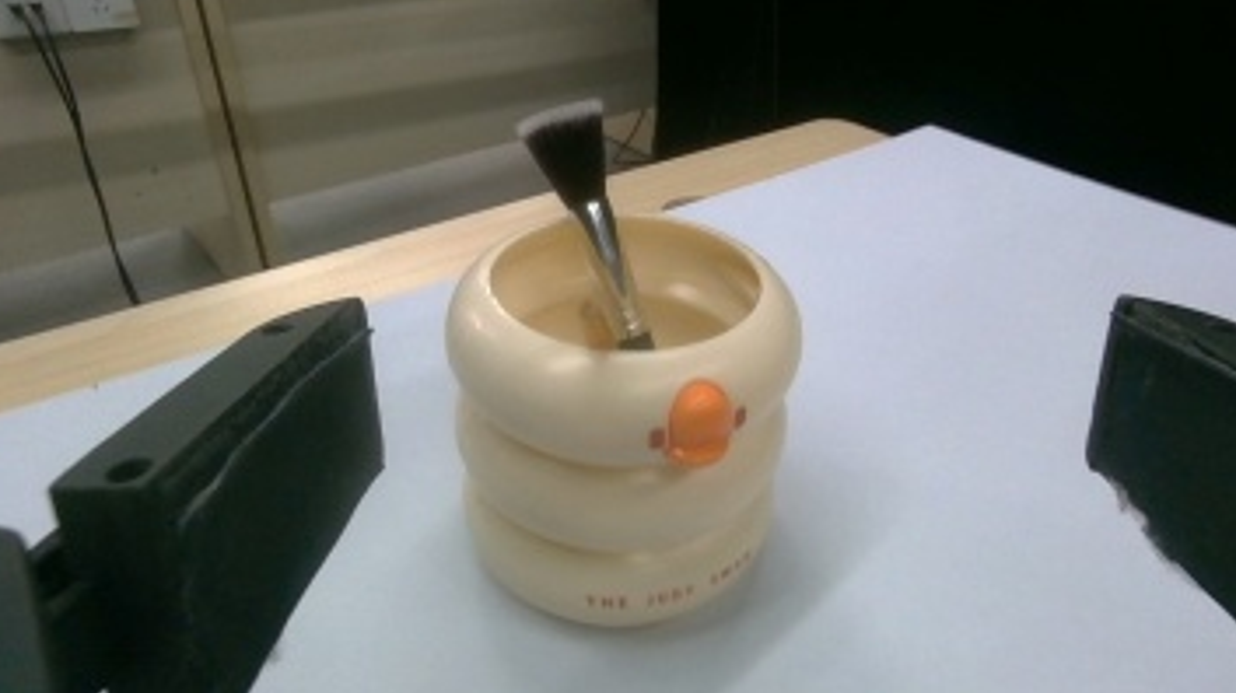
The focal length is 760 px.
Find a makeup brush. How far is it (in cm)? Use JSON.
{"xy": [558, 131], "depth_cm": 23.0}
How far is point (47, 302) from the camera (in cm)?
124.6
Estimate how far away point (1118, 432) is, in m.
0.088
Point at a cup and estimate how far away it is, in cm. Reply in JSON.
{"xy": [621, 442], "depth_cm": 18.5}
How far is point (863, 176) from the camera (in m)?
0.544
